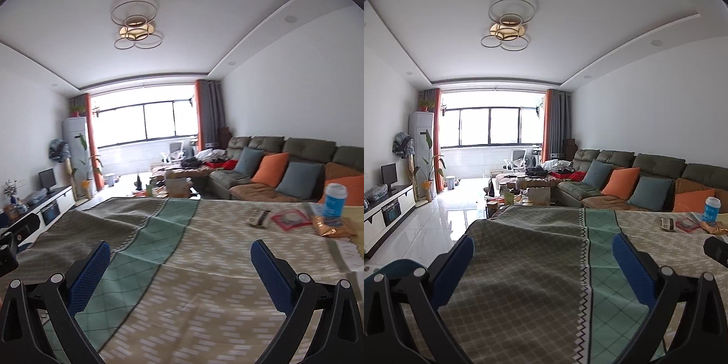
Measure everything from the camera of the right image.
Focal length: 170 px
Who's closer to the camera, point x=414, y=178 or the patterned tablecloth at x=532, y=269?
patterned tablecloth at x=532, y=269
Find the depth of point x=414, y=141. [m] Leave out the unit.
2.45
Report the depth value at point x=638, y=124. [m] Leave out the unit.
2.04
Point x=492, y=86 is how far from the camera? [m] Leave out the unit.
3.34
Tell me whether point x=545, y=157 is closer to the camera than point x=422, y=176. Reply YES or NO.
NO.
